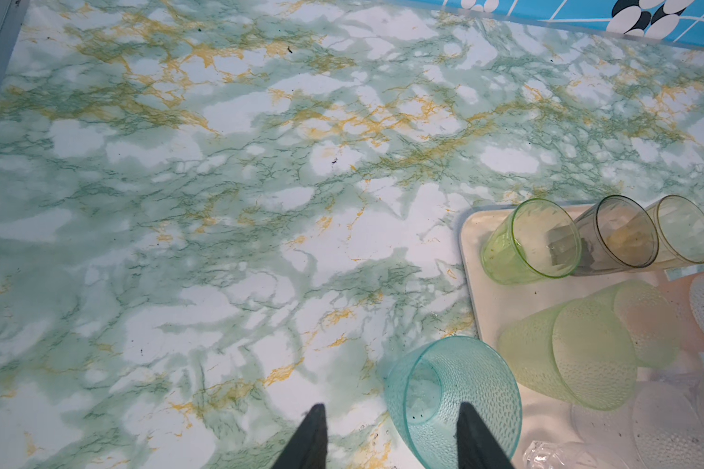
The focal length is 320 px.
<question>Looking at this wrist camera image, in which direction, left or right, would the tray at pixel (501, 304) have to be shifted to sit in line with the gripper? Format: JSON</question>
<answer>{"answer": "left"}</answer>
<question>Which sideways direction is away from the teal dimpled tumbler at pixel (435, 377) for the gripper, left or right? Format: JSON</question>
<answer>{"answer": "left"}</answer>
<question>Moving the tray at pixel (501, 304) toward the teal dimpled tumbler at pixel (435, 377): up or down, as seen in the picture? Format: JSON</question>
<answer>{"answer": "down"}</answer>
